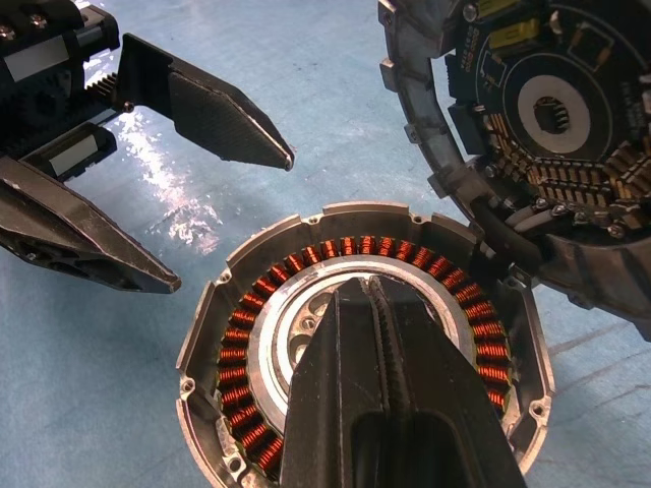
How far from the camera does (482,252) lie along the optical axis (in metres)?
0.110

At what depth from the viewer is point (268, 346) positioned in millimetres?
107

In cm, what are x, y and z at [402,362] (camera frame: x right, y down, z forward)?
(1.3, 1.9, 6.5)

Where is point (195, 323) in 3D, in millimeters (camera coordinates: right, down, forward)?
(-33, 21, 108)

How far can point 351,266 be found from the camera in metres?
0.120

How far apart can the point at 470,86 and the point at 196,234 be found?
12.7cm

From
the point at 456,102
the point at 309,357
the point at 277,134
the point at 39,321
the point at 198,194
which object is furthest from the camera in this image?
the point at 198,194

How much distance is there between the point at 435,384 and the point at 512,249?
0.051 metres

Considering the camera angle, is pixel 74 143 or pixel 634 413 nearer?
pixel 634 413

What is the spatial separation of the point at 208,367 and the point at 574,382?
0.105m

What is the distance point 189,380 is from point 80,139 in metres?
0.098

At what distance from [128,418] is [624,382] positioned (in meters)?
0.150

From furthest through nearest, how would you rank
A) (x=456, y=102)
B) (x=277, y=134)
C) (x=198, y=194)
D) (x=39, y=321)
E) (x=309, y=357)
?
(x=198, y=194) → (x=39, y=321) → (x=277, y=134) → (x=456, y=102) → (x=309, y=357)

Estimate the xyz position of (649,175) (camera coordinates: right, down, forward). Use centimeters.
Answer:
(5.2, -1.1, 6.2)

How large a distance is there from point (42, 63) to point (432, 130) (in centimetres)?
11.4

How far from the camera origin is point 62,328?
152 mm

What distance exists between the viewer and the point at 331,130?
209 mm

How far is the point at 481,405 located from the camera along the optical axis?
0.195 ft

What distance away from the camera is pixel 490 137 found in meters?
0.091

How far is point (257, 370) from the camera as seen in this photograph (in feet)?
0.340

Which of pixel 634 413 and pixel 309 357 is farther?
pixel 634 413

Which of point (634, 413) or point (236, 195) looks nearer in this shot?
point (634, 413)

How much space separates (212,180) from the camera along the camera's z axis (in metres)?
0.197
